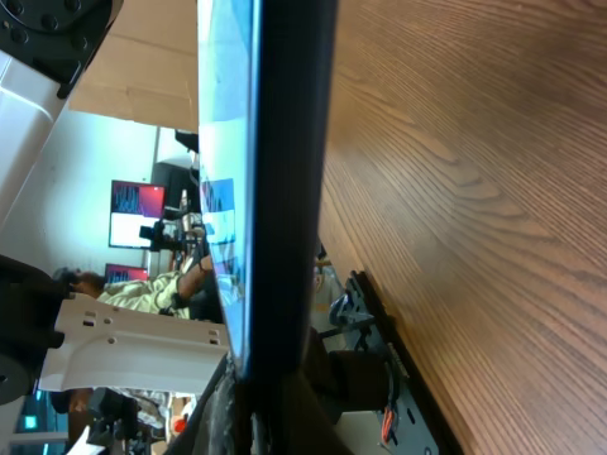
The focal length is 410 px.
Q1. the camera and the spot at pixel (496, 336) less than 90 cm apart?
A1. Yes

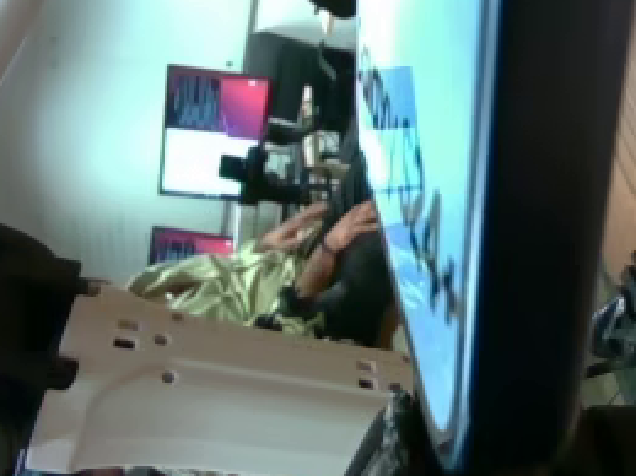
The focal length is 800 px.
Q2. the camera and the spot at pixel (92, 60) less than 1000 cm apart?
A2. Yes

